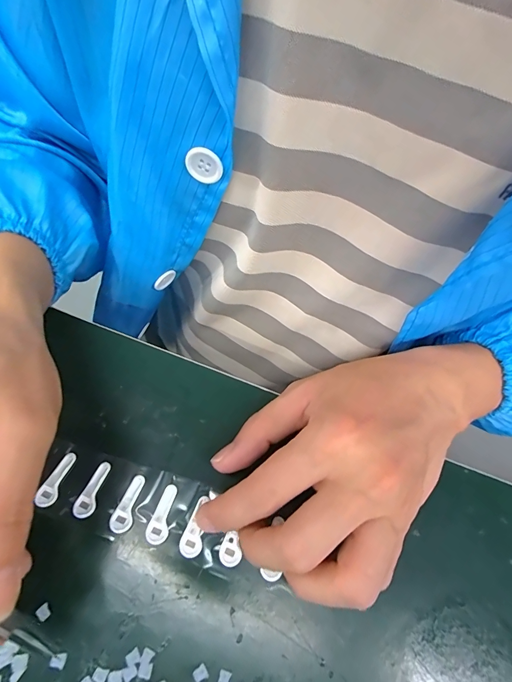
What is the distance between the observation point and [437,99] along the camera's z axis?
0.143 meters

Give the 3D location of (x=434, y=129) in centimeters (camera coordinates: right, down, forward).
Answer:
(7.4, -8.8, 14.8)

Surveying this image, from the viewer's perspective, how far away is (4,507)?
4.87 inches

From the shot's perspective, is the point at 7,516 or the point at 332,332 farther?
the point at 332,332

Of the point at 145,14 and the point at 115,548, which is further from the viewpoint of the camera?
the point at 115,548

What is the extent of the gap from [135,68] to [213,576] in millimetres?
243

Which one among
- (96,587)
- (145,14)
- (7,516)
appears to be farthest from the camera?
(96,587)

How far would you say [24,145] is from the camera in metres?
0.246

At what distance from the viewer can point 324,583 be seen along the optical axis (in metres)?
0.142

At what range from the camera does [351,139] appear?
0.163 meters

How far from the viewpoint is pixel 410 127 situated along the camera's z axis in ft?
0.496

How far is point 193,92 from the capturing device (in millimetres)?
165

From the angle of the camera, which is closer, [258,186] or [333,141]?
[333,141]

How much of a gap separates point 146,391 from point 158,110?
0.154 meters

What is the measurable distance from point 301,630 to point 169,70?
0.869ft

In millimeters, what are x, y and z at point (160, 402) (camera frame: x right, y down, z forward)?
(-59, 38, 220)

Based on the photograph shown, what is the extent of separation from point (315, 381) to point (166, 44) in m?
0.172

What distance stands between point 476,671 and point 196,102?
29.3 centimetres

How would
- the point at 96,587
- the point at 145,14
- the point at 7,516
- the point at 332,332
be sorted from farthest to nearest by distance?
the point at 332,332 > the point at 96,587 > the point at 145,14 > the point at 7,516

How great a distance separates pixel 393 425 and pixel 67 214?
0.239m

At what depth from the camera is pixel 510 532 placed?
191mm

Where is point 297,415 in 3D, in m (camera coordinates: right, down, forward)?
(0.022, 0.040, 0.193)

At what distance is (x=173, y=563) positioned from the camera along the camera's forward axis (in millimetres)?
177
